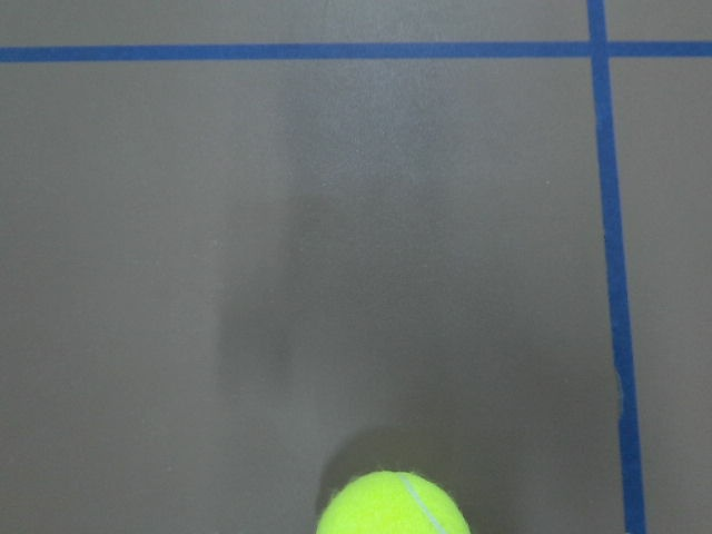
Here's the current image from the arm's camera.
Q1. How far into the scene is point (x=610, y=309), counting from the camera? Answer in cm. No need to be exact.
A1. In this image, the depth of point (x=610, y=309) is roughly 27 centimeters.

Q2. How far off is point (x=498, y=115) from point (x=33, y=118)? Answer in cm. No need to be exact.
A2. Point (x=33, y=118) and point (x=498, y=115) sit about 27 centimeters from each other.

Q3. Need depth of point (x=187, y=169) from the camera. Answer in cm. No need to be exact.
A3. The range from the camera to point (x=187, y=169) is 30 centimeters.

Q4. Depth reading at point (x=393, y=426)? Answer in cm. No need to be exact.
A4. Point (x=393, y=426) appears at a camera distance of 27 centimeters.

Q5. Please compute the straight-line distance between point (x=610, y=309) and point (x=365, y=332). Answer in cm. No need to be exact.
A5. Measured in 3D, the distance from point (x=610, y=309) to point (x=365, y=332) is 13 centimeters.

Q6. Measure how far point (x=175, y=122) and point (x=187, y=169) are from each other. Answer in cm. No need to be exact.
A6. Point (x=175, y=122) and point (x=187, y=169) sit about 3 centimeters from each other.

Q7. Work out how far point (x=365, y=332) is from the camera's viewpoint. Answer in cm. No need to be exact.
A7. The image puts point (x=365, y=332) at a depth of 28 centimeters.

